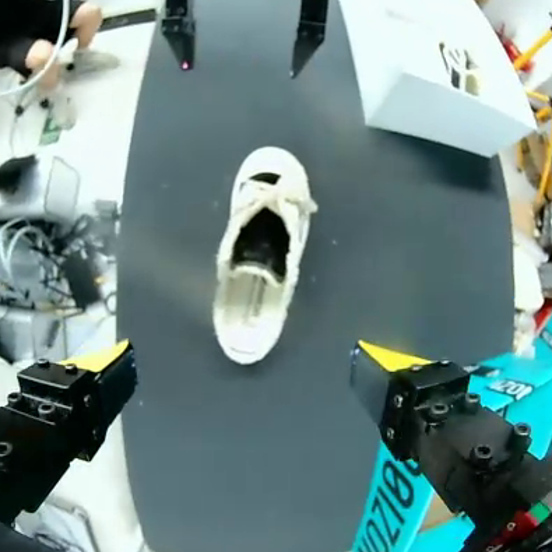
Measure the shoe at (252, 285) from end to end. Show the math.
Real size ≈ 25.8 cm
Edges: (234, 359), (286, 152)
Size in pixels = sqrt((286 - 234)^2 + (359 - 152)^2) = 213 px
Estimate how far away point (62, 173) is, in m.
0.928
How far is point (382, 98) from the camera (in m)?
0.343
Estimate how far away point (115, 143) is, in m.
1.174
